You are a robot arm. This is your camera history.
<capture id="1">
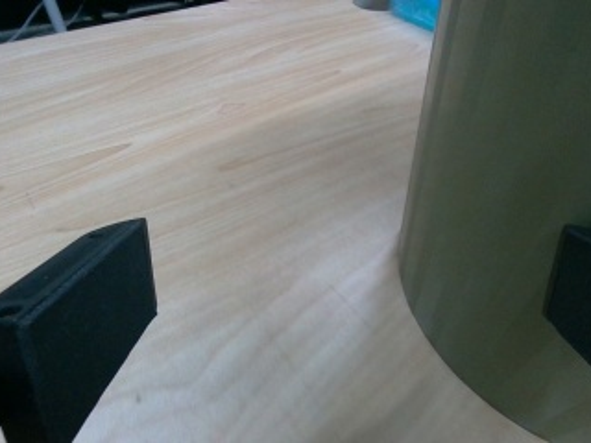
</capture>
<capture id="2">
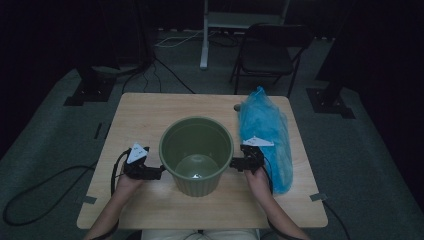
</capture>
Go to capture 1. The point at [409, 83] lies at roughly 0.317 meters from the camera.
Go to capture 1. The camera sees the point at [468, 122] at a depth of 0.099 meters.
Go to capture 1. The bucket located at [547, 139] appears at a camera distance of 0.082 meters.
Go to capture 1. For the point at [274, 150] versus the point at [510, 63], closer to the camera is the point at [510, 63].
